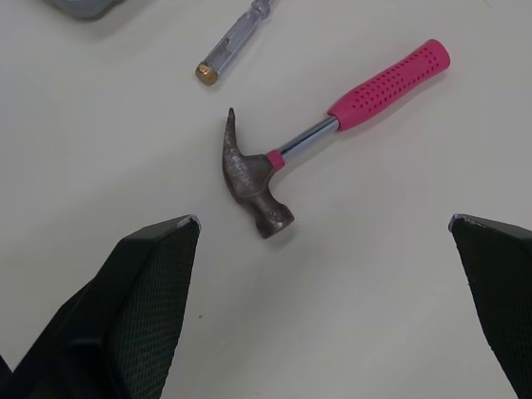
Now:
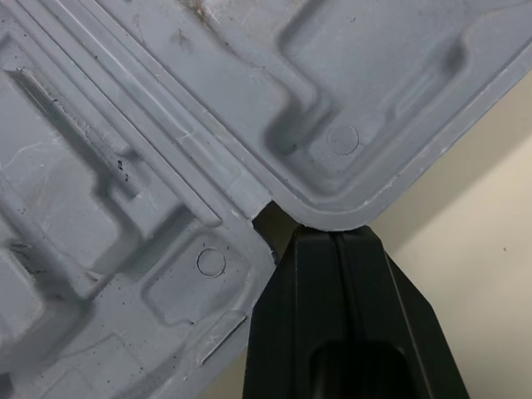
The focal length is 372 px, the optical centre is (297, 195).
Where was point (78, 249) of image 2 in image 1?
out of view
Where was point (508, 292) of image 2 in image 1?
[96, 85]
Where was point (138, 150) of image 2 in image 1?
out of view
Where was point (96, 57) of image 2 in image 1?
out of view
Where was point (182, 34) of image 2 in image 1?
out of view
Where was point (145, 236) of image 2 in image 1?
out of view
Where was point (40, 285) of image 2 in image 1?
out of view
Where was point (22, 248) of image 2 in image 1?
out of view
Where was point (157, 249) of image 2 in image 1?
out of view
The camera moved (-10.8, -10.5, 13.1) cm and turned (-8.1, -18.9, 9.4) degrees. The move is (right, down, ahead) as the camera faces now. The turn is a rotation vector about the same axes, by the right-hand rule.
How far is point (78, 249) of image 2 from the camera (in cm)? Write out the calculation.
In image 1: out of view, so can't triangulate
Depth ~ 9.4 cm
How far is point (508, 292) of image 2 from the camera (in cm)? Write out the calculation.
In image 1: (96, 85)
Lens distortion: small
Corrected for the turn = (96, 85) rotated by (8.1, 18.9, -9.4) degrees = (212, 65)
Shift in x = 212 - 508 = -296 px
Pixels from centre = 212 - 297 = -85 px
Depth = (focal length * move right - pixels from centre * move ahead) / shift = (372 * (-10.8) - (-85) * 13.1) / (-296) = (-4017.6 - (-1113.5)) / (-296) = -2904.1 / (-296) = 9.8 cm
